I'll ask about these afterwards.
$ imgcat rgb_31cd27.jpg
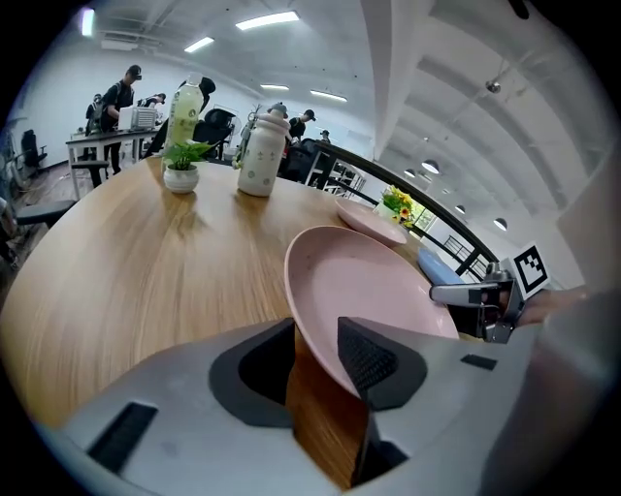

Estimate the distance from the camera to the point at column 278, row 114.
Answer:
21.9 centimetres
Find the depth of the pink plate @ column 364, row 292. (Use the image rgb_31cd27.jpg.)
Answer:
17.8 centimetres
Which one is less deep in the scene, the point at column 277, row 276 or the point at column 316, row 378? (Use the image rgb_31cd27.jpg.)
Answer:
the point at column 316, row 378
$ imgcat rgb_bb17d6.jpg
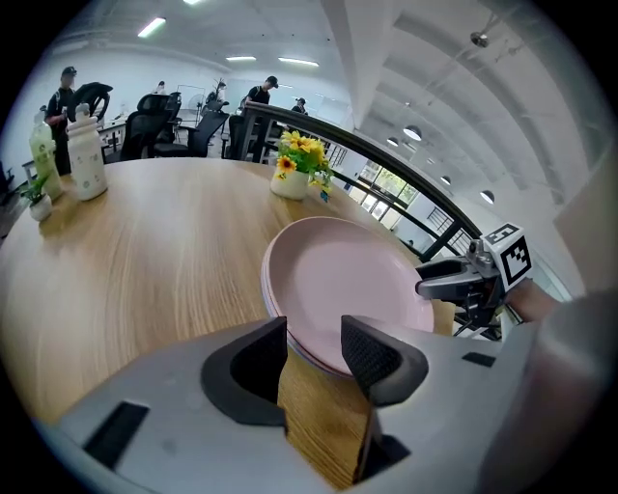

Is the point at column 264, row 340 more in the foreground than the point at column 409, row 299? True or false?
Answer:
true
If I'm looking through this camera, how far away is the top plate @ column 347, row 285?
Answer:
17.9 centimetres
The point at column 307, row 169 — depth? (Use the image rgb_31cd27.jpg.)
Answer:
112.2 centimetres
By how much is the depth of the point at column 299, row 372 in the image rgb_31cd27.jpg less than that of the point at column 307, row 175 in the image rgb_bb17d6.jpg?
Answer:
25.8 centimetres
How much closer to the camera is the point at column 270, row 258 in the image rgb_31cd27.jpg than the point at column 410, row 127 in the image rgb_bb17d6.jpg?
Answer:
238.9 centimetres
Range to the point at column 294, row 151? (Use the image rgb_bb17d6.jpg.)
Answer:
28.7 centimetres
